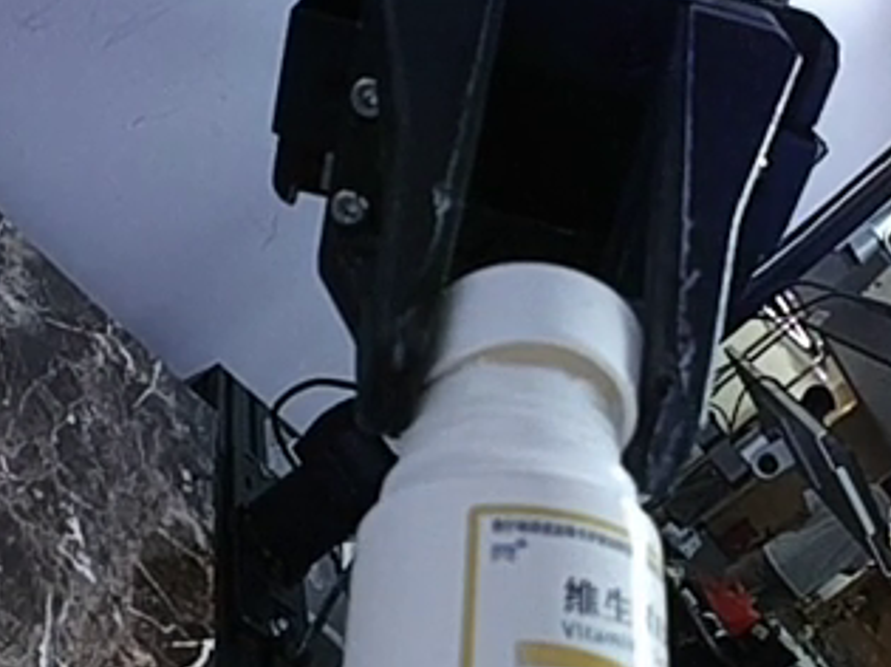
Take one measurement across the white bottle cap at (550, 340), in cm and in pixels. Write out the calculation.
Physical size ≈ 2.4 cm
Edges: (445, 306), (639, 370)
Size in the image = √((639 − 445)² + (370 − 306)²) = 204 px
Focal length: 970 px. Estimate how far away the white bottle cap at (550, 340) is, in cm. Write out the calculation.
Depth = focal length × physical size / size in the image = 970 × 2.4 / 204 = 11.4 cm
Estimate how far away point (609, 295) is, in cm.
11.9
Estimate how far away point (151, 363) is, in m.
0.72
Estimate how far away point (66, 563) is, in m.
0.47
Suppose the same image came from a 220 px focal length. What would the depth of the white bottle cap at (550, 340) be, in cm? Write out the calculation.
Depth = focal length × physical size / size in the image = 220 × 2.4 / 204 = 2.6 cm
